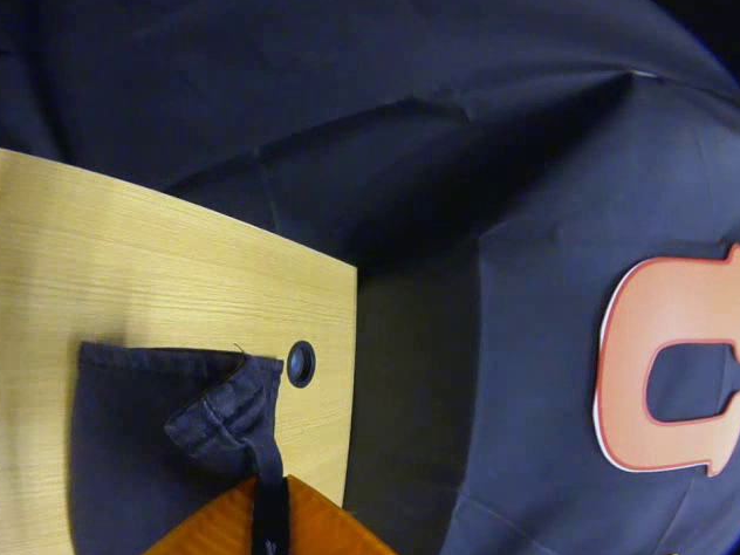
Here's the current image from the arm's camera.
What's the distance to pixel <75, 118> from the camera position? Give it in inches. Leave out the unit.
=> 16.3
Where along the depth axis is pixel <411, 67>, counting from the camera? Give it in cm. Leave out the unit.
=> 40.9
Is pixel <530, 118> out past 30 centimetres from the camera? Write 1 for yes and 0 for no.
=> 1
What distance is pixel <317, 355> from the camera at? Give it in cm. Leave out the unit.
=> 41.9
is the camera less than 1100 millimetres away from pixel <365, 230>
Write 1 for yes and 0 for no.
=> 1
